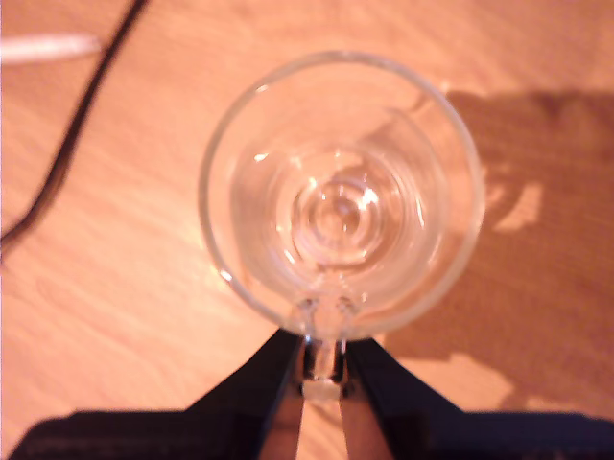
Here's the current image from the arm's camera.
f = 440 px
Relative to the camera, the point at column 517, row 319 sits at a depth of 204 mm.
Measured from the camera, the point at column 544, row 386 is 204 mm away.
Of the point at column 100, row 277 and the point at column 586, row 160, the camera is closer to the point at column 586, row 160.
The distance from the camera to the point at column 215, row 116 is 214 mm.
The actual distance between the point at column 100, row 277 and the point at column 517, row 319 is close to 207 mm.
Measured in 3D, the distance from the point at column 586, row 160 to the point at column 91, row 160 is 236 mm.
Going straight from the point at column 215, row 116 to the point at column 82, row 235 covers 93 mm.
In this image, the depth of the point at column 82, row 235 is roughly 226 mm.
